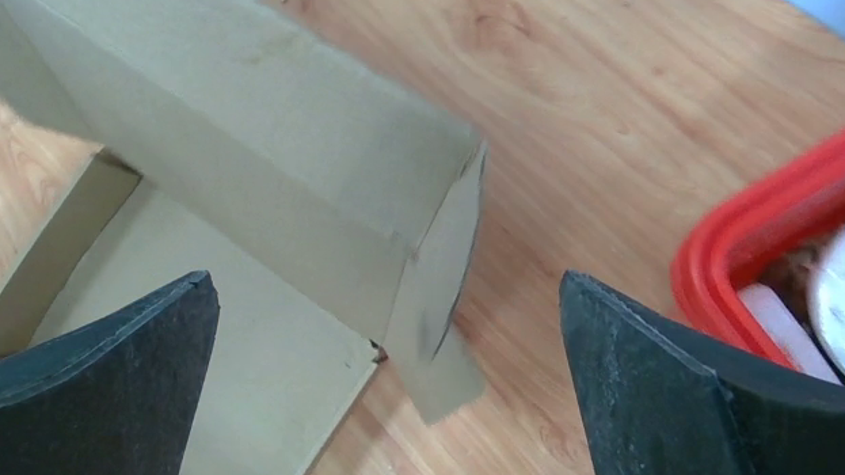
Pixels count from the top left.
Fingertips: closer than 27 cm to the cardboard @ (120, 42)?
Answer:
Yes
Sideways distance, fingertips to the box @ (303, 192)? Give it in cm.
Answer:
Left 2.6 cm
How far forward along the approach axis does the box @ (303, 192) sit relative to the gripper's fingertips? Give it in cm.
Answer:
6.5 cm
